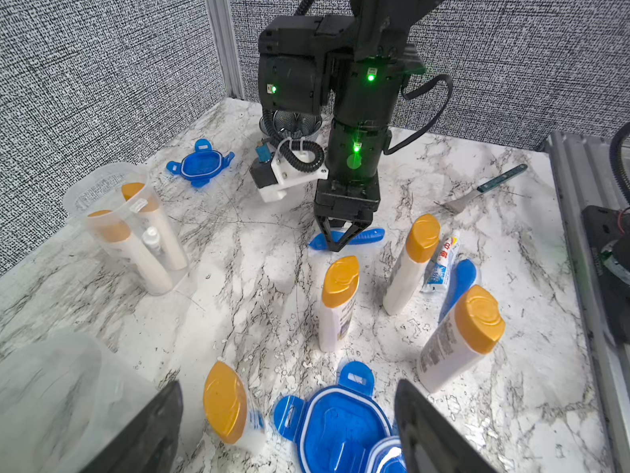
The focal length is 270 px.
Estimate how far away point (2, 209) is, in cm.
38.5
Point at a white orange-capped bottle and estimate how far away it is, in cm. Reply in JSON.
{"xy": [466, 336], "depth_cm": 18.7}
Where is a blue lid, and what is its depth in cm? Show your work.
Location: (335, 426)
Opposite edges: (297, 449), (378, 406)
Size in pixels = sqrt((378 - 297)^2 + (449 - 406)^2) = 92 px
True size: about 8.0 cm
Depth = focal length * true size / size in pixels = 270 * 8.0 / 92 = 23.5 cm
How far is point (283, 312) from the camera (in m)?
0.314
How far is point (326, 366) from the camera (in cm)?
27.6
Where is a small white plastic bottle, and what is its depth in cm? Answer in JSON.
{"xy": [421, 244], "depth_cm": 22.2}
